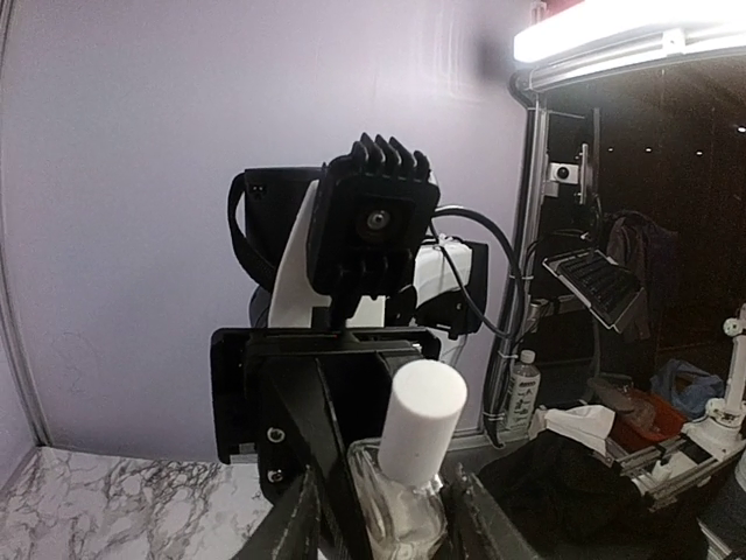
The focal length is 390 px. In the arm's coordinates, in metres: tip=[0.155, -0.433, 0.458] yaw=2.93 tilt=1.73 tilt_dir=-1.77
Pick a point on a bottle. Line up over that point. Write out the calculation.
Bottle: pixel (394, 467)
Going straight down, the gripper lands at: (384, 492)
Gap right in the image: about 0.001 m
Gap up in the image: about -0.004 m
Image right, in the arm's axes = (cos(yaw), sin(yaw)) = (cos(2.93), sin(2.93)) = (-0.978, 0.210)
Image up, in the arm's axes = (-sin(yaw), cos(yaw)) = (-0.210, -0.978)
Move = gap right * image right + gap up * image up = 0.001 * (-0.978, 0.210) + (-0.004) * (-0.210, -0.978) = (0.000, 0.004) m
Goal = tip + move = (0.155, -0.433) + (0.000, 0.004) = (0.155, -0.429) m
Distance to move = sqrt(0.000^2 + 0.004^2) = 0.004 m
Lined up to begin with (within 0.02 m)? 0.004 < 0.02, so yes
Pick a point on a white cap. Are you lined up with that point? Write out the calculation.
White cap: pixel (428, 390)
Going straight down, the gripper lands at: (384, 492)
Gap right in the image: about 0.006 m
Gap up in the image: about -0.004 m
Image right, in the arm's axes = (cos(yaw), sin(yaw)) = (cos(2.93), sin(2.93)) = (-0.978, 0.210)
Image up, in the arm's axes = (-sin(yaw), cos(yaw)) = (-0.210, -0.978)
Move = gap right * image right + gap up * image up = 0.006 * (-0.978, 0.210) + (-0.004) * (-0.210, -0.978) = (-0.005, 0.005) m
Goal = tip + move = (0.155, -0.433) + (-0.005, 0.005) = (0.150, -0.428) m
Distance to move = sqrt((-0.005)^2 + 0.005^2) = 0.007 m
Lined up (within 0.02 m)? 0.007 < 0.02, so yes
